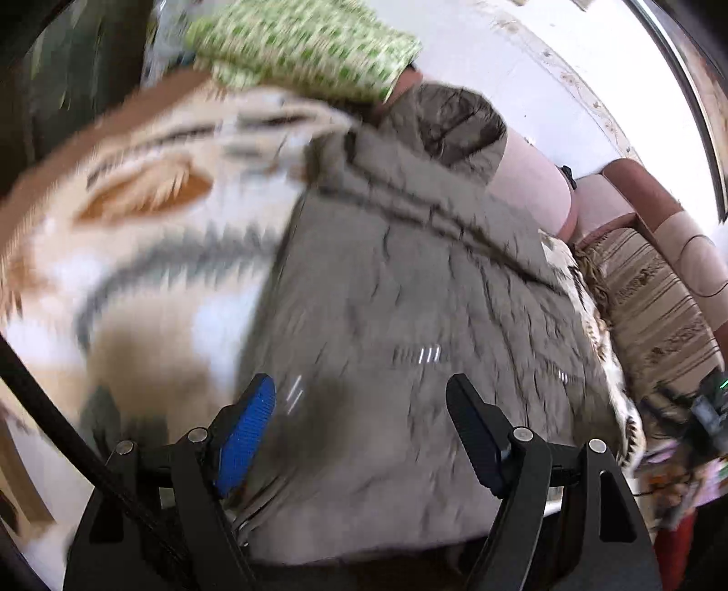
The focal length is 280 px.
Compared with the spot at 292,195, is the spot at 263,404 farther from the camera? Answer: no
how far the spot at 484,80 from the spot at 292,195 Answer: roughly 88.2 cm
How far does the camera sit from the spot at 346,423? Answer: roughly 18.3 cm
What depth would a depth sensor at the camera report for the spot at 484,80? Answer: roughly 67.1 cm
How far from the camera would you say the spot at 269,104 is? Answer: roughly 46.0 cm
